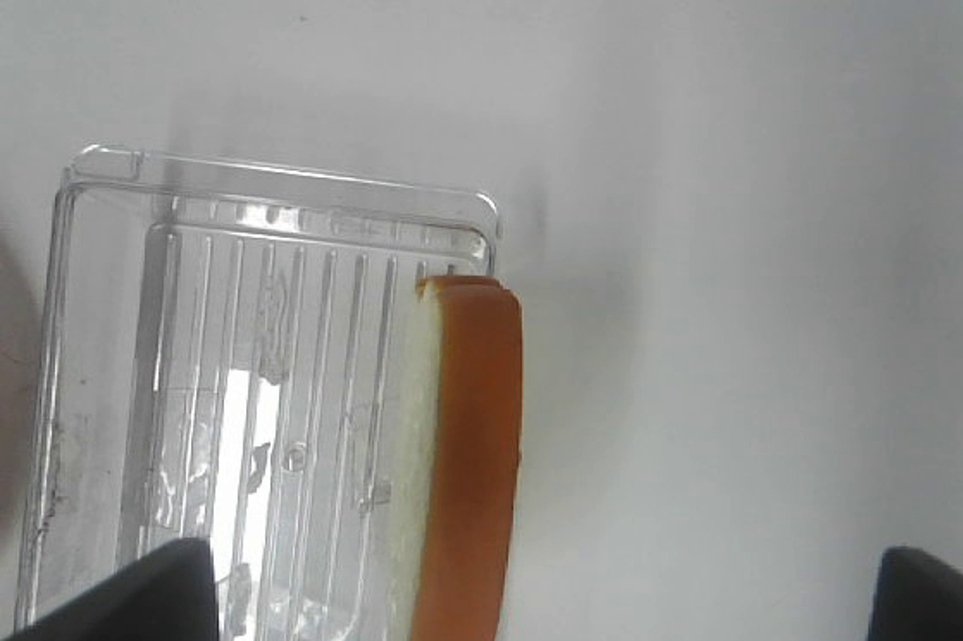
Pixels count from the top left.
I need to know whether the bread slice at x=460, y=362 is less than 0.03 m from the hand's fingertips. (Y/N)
N
